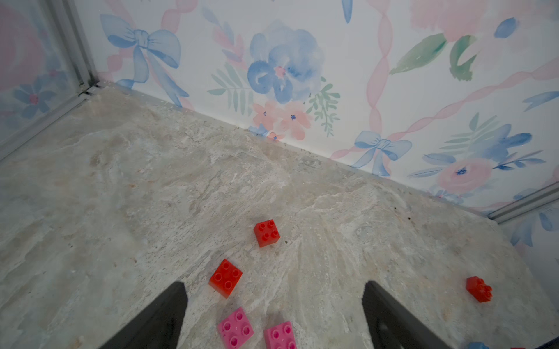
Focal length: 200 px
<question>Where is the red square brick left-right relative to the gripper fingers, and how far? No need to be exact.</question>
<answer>0.07 metres to the left, more or less.</answer>
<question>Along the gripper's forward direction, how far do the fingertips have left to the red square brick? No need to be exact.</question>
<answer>0.11 metres.</answer>
